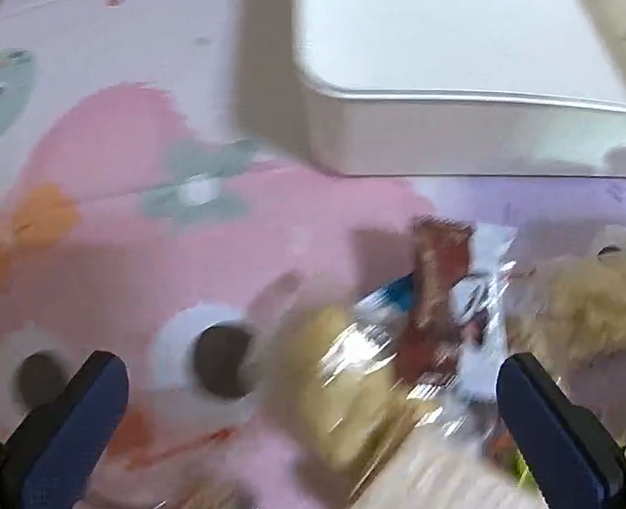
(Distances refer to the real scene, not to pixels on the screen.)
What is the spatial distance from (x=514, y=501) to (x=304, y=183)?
20.6 centimetres

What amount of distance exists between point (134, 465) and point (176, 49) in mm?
285

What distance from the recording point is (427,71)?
0.305 metres

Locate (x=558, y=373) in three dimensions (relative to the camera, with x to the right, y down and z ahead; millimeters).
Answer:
(120, 59, 197)

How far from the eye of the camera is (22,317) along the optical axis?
240 millimetres

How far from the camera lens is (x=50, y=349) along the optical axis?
23.4 cm

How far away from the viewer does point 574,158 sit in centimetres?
24.8

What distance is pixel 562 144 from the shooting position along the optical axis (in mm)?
232

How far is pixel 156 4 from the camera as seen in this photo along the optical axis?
1.100 ft

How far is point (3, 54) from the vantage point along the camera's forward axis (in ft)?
1.055

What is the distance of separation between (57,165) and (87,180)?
31 mm

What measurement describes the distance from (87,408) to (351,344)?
5.50 inches

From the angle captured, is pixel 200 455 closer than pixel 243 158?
Yes

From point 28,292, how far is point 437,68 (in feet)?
1.039

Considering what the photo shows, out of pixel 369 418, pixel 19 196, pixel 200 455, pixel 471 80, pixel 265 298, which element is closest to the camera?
pixel 369 418

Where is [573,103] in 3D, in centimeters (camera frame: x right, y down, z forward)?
(12.9, -7.2, 19.2)

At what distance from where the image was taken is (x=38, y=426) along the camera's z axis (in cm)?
7.5

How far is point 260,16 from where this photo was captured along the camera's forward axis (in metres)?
0.326

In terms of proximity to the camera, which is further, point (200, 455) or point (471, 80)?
point (471, 80)

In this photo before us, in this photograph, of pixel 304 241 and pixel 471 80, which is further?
pixel 471 80

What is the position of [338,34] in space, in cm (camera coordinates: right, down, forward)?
(1.9, -16.3, 31.6)

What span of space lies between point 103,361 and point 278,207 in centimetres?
17.8

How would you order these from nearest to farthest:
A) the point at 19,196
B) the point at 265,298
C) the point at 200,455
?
the point at 200,455 < the point at 265,298 < the point at 19,196
